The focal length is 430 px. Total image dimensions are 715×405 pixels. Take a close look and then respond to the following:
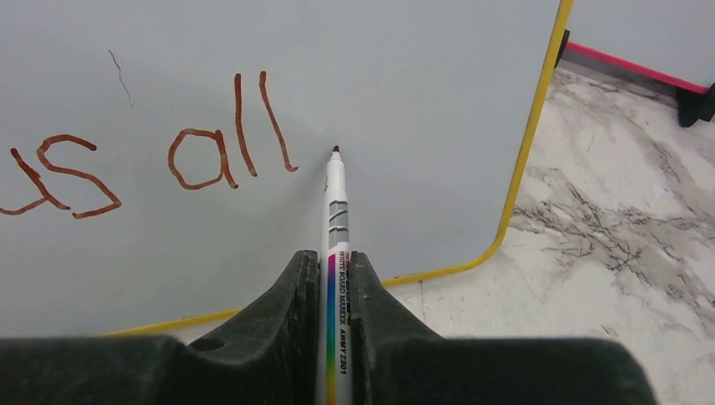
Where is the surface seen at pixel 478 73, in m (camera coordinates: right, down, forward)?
(0.055, -0.059, 0.197)

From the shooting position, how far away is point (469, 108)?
207 millimetres

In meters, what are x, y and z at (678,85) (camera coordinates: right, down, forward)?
(0.279, -0.101, 0.375)

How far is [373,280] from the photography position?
0.113 m

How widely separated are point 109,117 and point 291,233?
9.7 centimetres

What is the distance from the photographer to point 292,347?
7.7cm

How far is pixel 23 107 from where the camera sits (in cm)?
15.2

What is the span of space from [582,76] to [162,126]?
14.40 inches

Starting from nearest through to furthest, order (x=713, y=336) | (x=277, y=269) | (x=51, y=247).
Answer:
(x=51, y=247)
(x=277, y=269)
(x=713, y=336)

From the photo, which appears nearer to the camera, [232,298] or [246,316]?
[246,316]

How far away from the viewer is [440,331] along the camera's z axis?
28.9 centimetres

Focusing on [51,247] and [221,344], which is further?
[51,247]

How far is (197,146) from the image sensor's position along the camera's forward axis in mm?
179

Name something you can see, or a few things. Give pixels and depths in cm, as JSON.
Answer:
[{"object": "white marker", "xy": [336, 215], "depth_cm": 16.0}, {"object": "whiteboard", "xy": [394, 56], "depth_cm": 18.1}]

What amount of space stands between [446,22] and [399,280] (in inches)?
5.91

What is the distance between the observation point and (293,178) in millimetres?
201

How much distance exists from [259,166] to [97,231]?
0.254 ft

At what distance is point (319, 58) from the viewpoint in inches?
6.79
